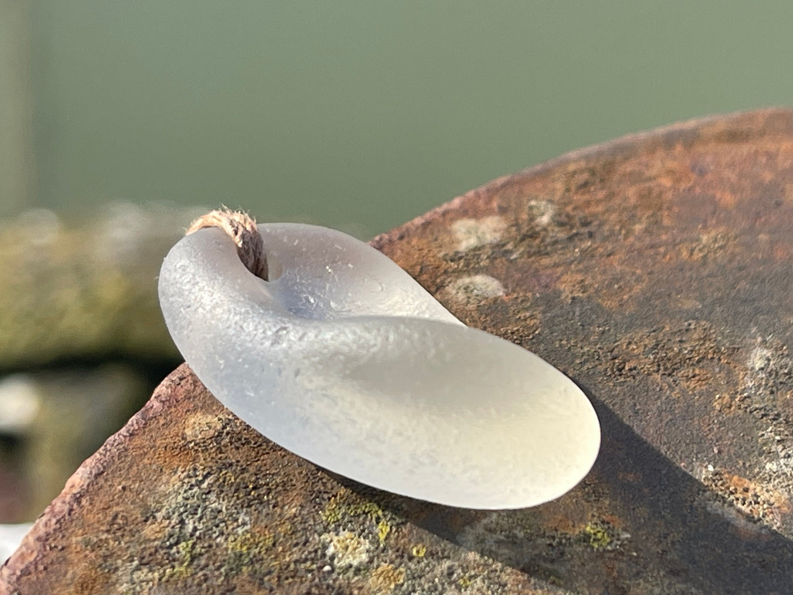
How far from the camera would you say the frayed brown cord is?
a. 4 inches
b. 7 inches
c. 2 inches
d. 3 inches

d

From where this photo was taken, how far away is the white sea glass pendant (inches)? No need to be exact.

2 inches

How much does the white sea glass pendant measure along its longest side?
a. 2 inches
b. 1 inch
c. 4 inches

b

